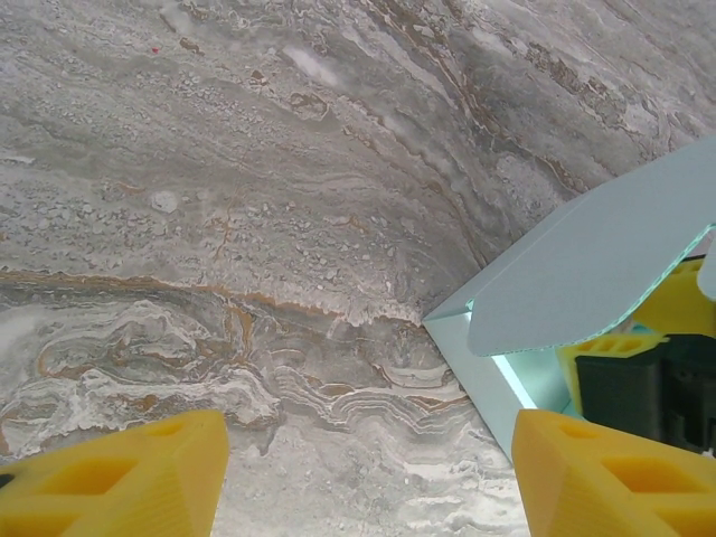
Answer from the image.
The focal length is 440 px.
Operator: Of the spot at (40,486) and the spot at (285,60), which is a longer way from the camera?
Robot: the spot at (285,60)
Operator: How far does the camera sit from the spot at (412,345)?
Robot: 9.1 in
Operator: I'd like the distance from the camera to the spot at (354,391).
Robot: 8.3 in
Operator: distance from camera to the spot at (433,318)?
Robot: 8.9 in
